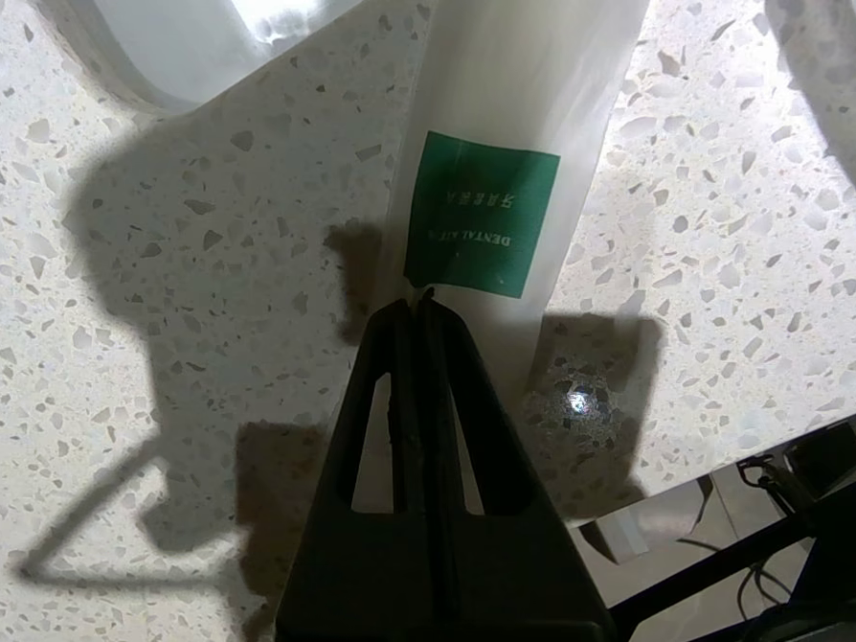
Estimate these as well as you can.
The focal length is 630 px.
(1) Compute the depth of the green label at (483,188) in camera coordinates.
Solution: 11.8 centimeters
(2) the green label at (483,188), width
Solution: 2.6 centimeters
